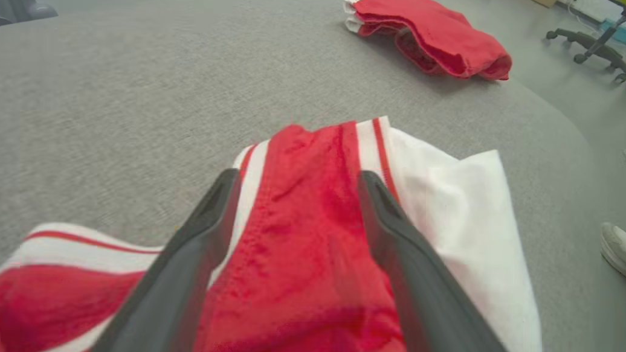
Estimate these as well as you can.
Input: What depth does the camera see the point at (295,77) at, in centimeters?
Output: 23.4
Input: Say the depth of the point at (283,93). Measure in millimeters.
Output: 214
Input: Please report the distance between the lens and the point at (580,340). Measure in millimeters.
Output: 185
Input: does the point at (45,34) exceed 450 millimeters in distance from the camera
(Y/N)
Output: N.
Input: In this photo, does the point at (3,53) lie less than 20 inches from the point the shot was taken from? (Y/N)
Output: Y.
